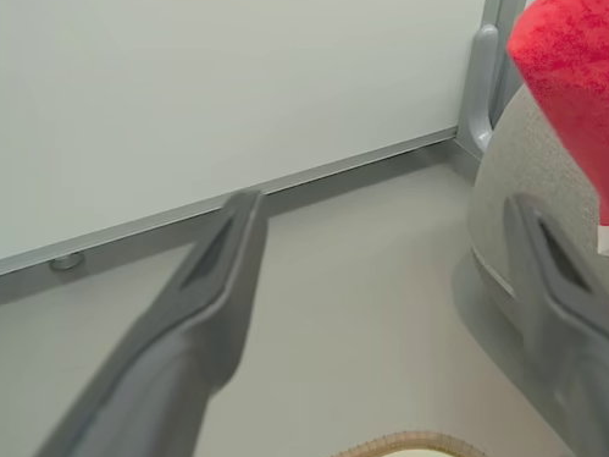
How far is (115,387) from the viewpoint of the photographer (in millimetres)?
71

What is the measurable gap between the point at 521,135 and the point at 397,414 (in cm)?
30.5

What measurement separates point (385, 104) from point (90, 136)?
1.210 feet

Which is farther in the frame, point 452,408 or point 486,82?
point 486,82

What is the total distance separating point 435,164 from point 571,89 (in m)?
0.798

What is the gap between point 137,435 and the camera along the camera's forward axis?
2.64 inches

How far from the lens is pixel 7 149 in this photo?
580mm

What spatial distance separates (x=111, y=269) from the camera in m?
0.755

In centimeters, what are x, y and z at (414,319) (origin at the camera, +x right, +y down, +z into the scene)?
(13.1, 10.6, 69.5)

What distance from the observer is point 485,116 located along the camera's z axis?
0.846 m

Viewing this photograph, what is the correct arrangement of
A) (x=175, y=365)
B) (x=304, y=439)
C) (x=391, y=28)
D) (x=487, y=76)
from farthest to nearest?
(x=487, y=76), (x=391, y=28), (x=304, y=439), (x=175, y=365)

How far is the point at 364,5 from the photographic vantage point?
66.3 cm

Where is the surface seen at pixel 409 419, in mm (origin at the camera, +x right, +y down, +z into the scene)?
(108, 191, 602)

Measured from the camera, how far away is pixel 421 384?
0.631 m

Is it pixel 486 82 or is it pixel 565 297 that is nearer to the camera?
pixel 565 297

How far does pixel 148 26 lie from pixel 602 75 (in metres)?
0.509

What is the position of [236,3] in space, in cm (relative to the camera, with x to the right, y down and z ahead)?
(-6.8, -22.9, 59.1)

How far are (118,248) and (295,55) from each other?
335mm

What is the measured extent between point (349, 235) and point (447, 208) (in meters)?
0.155

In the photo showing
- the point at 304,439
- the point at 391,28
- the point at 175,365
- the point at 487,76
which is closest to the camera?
the point at 175,365

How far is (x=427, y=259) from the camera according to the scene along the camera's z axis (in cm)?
76.7

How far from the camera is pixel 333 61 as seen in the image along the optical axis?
0.692 m

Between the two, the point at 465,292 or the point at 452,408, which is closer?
the point at 452,408
